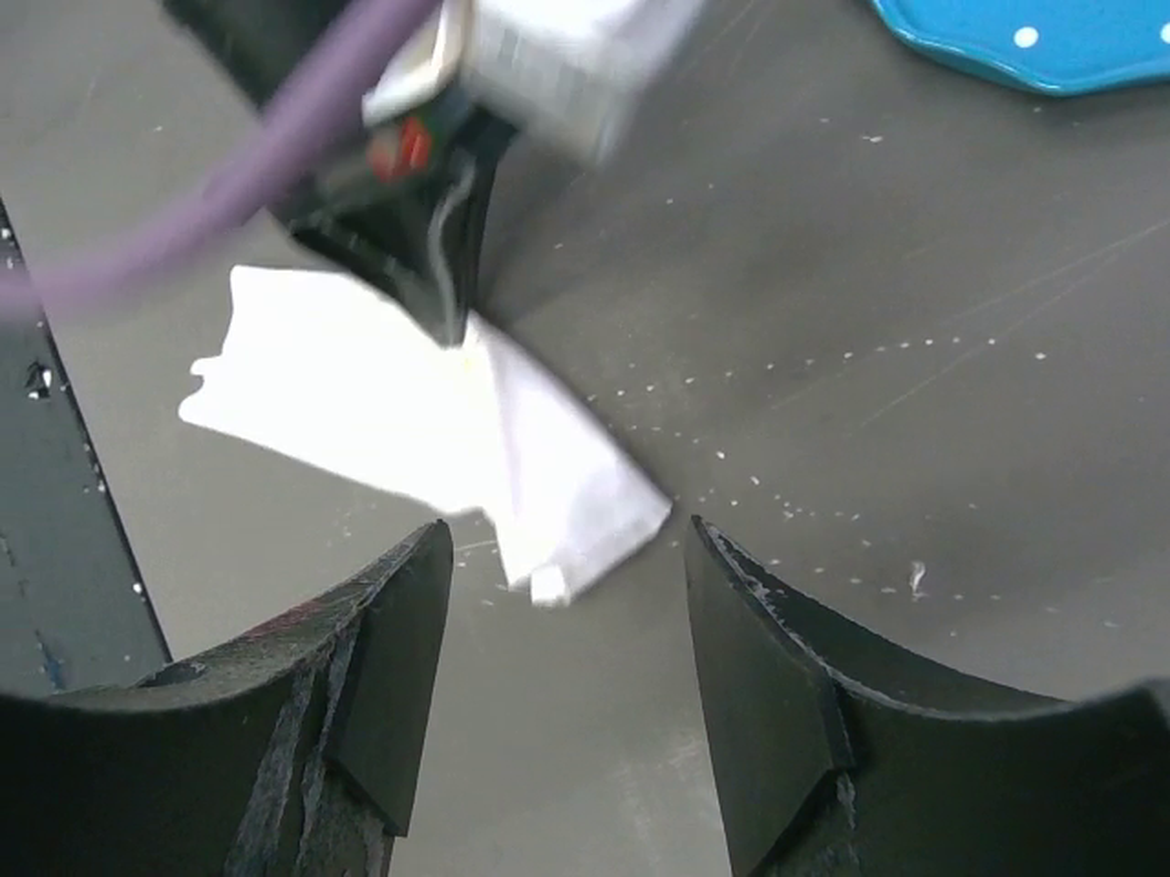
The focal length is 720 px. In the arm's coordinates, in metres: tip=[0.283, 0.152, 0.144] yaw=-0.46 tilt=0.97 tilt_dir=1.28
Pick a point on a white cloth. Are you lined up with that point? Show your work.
White cloth: pixel (326, 379)
Spot straight below the gripper: (652, 521)
Offset right in the picture: about -0.145 m
Offset up in the picture: about 0.061 m
Picture right, in the arm's axes = (cos(yaw), sin(yaw)) = (cos(-0.46), sin(-0.46)) = (0.896, -0.444)
Picture up, in the arm's axes = (-sin(yaw), cos(yaw)) = (0.444, 0.896)
Move = offset right * picture right + offset up * picture up = -0.145 * (0.896, -0.444) + 0.061 * (0.444, 0.896) = (-0.103, 0.119) m
New position = tip + move = (0.283, 0.152) + (-0.103, 0.119) = (0.180, 0.271) m
Length of the move = sqrt((-0.103)^2 + 0.119^2) = 0.157 m
Lined up (within 0.02 m)? 0.157 >= 0.02, so no
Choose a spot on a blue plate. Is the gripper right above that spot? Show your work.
Blue plate: pixel (1050, 46)
Spot straight below the gripper: (652, 521)
Offset right in the picture: about 0.139 m
Offset up in the picture: about 0.161 m
Picture right, in the arm's axes = (cos(yaw), sin(yaw)) = (cos(-0.46), sin(-0.46)) = (0.896, -0.444)
Picture up, in the arm's axes = (-sin(yaw), cos(yaw)) = (0.444, 0.896)
Move = offset right * picture right + offset up * picture up = 0.139 * (0.896, -0.444) + 0.161 * (0.444, 0.896) = (0.196, 0.083) m
New position = tip + move = (0.283, 0.152) + (0.196, 0.083) = (0.479, 0.235) m
Length of the move = sqrt(0.196^2 + 0.083^2) = 0.213 m
Lined up (within 0.02 m)? 0.213 >= 0.02, so no
